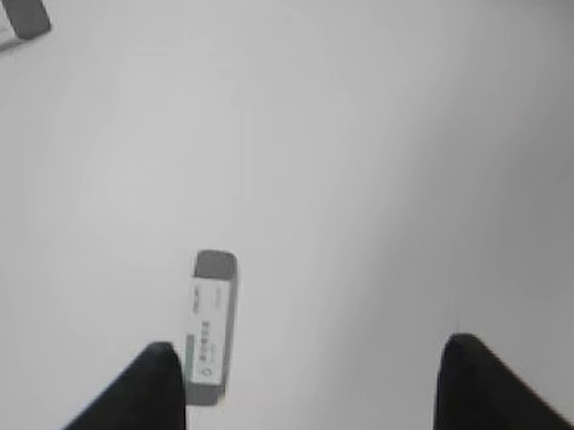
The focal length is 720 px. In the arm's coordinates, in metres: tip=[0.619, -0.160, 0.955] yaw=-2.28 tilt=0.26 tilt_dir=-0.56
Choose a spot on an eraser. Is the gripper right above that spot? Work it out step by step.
Eraser: pixel (12, 21)
Going straight down, the gripper lands at: (323, 235)
Gap right in the picture ≈ -0.113 m
Gap up in the picture ≈ 0.081 m
Picture right, in the arm's axes = (cos(yaw), sin(yaw)) = (cos(-2.28), sin(-2.28)) = (-0.651, -0.759)
Picture up, in the arm's axes = (-sin(yaw), cos(yaw)) = (0.759, -0.651)
Move = gap right · picture right + gap up · picture up = -0.113 · (-0.651, -0.759) + 0.081 · (0.759, -0.651) = (0.135, 0.033) m
Target = tip + move = (0.619, -0.160) + (0.135, 0.033) = (0.754, -0.127) m
Distance to move = √(0.135² + 0.033²) = 0.139 m
Lined up (within 0.02 m)? 0.139 ≥ 0.02, so no
